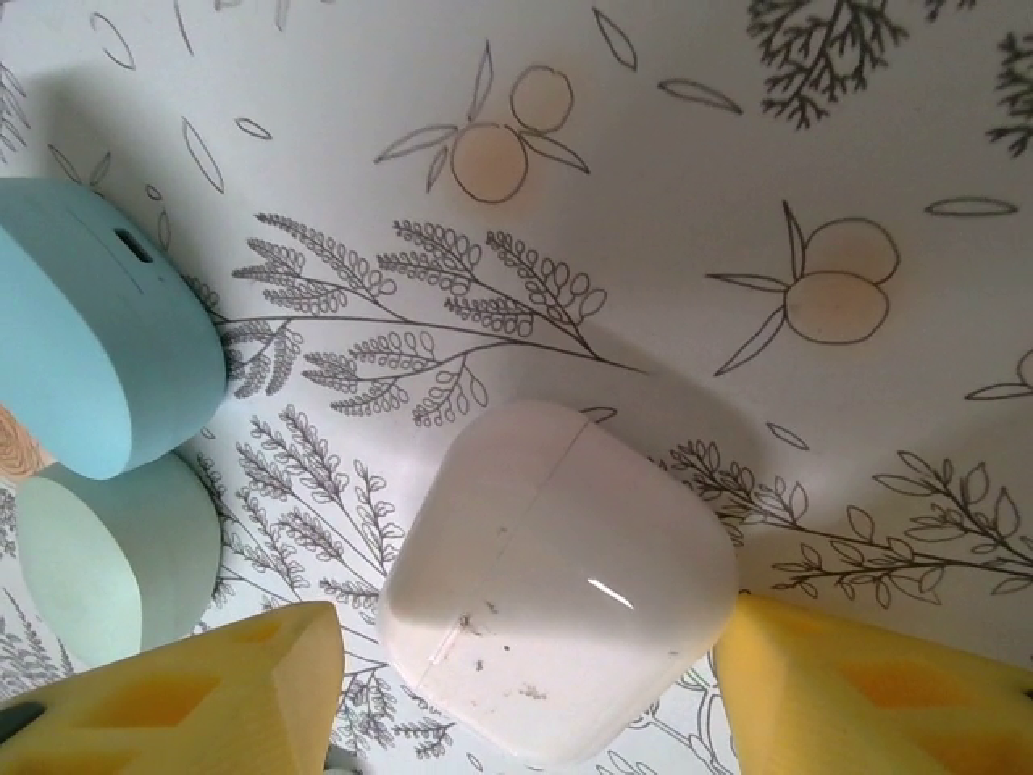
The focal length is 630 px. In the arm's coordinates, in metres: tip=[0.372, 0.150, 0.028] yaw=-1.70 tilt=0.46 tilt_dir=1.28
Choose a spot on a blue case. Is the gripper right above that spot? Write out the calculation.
Blue case: at (113, 364)
Going straight down, the gripper lands at: (529, 627)
Offset right in the image ≈ -0.069 m
Offset up in the image ≈ 0.035 m
Image right, in the arm's axes = (cos(yaw), sin(yaw)) = (cos(-1.70), sin(-1.70)) = (-0.129, -0.992)
Image up, in the arm's axes = (-sin(yaw), cos(yaw)) = (0.992, -0.129)
Move = offset right × image right + offset up × image up = -0.069 × (-0.129, -0.992) + 0.035 × (0.992, -0.129) = (0.044, 0.064) m
New position = tip + move = (0.372, 0.150) + (0.044, 0.064) = (0.416, 0.214) m
Length of the move = √(0.044² + 0.064²) = 0.078 m
Lined up (within 0.02 m)? 0.078 ≥ 0.02, so no
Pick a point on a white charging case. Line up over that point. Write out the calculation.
White charging case: at (560, 582)
Going straight down, the gripper lands at: (529, 627)
Offset right in the image ≈ 0.006 m
Offset up in the image ≈ 0.013 m
Image right, in the arm's axes = (cos(yaw), sin(yaw)) = (cos(-1.70), sin(-1.70)) = (-0.129, -0.992)
Image up, in the arm's axes = (-sin(yaw), cos(yaw)) = (0.992, -0.129)
Move = offset right × image right + offset up × image up = 0.006 × (-0.129, -0.992) + 0.013 × (0.992, -0.129) = (0.012, -0.008) m
New position = tip + move = (0.372, 0.150) + (0.012, -0.008) = (0.384, 0.142) m
Length of the move = √(0.012² + (-0.008)²) = 0.014 m
Lined up before moving (within 0.02 m)? 0.014 < 0.02, so yes
